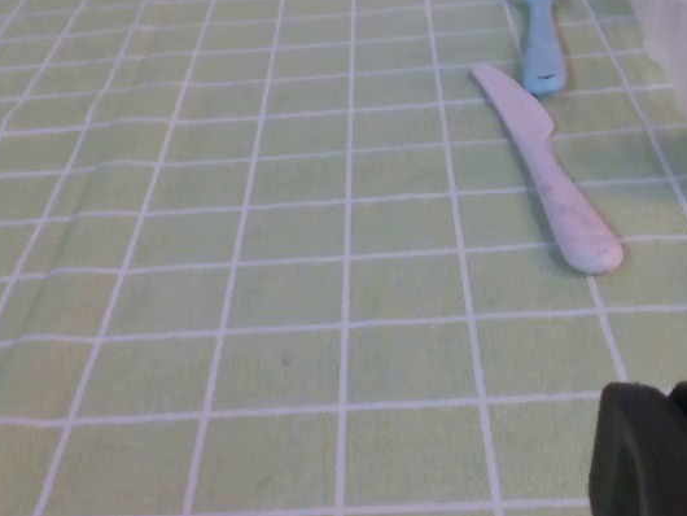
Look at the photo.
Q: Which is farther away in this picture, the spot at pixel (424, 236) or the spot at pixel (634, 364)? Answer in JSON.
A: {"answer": "spot at pixel (424, 236)"}
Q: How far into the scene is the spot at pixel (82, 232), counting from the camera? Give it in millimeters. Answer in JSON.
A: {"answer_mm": 359}
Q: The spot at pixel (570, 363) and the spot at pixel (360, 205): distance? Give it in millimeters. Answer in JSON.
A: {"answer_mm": 123}
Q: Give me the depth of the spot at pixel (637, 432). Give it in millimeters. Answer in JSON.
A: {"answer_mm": 95}
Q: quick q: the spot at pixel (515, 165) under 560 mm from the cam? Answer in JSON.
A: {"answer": true}
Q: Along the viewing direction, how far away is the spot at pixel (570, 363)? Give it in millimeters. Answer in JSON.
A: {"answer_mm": 269}
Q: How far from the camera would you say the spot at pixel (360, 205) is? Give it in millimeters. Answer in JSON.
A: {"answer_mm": 350}
